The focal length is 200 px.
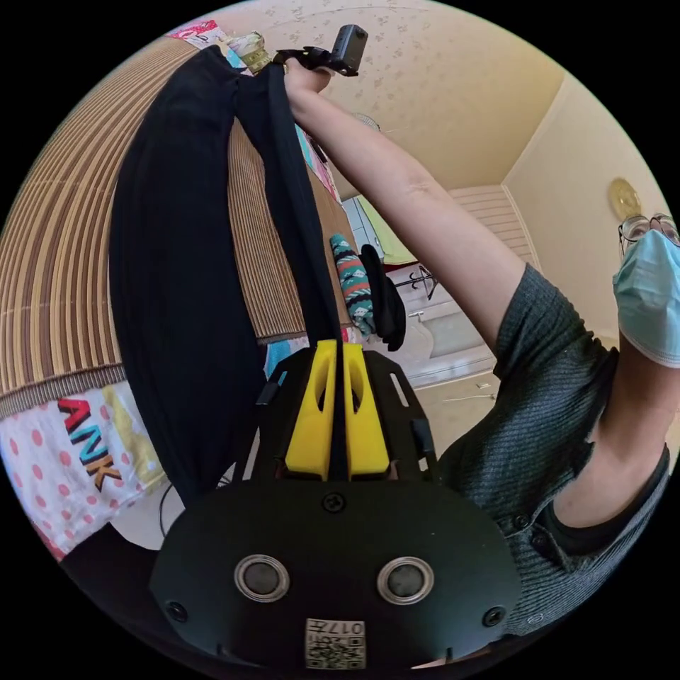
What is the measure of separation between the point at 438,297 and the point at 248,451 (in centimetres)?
269.2

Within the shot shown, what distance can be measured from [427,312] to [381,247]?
105.2cm

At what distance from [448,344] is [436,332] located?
243 mm

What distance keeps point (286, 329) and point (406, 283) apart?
2266 millimetres

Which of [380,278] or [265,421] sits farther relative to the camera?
[380,278]

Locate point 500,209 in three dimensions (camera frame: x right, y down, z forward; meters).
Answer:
(2.088, -1.822, 1.765)

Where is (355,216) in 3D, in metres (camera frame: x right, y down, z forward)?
(0.136, -1.422, 1.916)

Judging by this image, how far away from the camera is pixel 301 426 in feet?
0.240

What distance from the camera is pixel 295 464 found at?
6.1cm

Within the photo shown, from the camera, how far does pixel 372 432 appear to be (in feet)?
0.235

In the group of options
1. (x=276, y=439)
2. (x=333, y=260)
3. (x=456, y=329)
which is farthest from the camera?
(x=456, y=329)

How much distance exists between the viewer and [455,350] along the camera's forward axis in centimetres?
253.4

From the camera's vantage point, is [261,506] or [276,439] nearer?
[261,506]

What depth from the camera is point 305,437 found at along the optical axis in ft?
0.227

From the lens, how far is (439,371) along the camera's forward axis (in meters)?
2.692

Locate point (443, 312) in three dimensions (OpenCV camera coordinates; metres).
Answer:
(1.307, -0.458, 2.406)

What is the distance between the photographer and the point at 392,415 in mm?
78

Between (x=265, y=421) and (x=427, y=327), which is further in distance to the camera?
(x=427, y=327)

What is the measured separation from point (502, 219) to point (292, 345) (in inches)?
122.93

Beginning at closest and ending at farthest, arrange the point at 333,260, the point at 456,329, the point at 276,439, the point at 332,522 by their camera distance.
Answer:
the point at 332,522, the point at 276,439, the point at 333,260, the point at 456,329

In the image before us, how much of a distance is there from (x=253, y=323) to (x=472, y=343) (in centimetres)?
288.1

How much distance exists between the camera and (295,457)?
0.063 meters

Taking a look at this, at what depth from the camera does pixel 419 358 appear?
270.8 centimetres
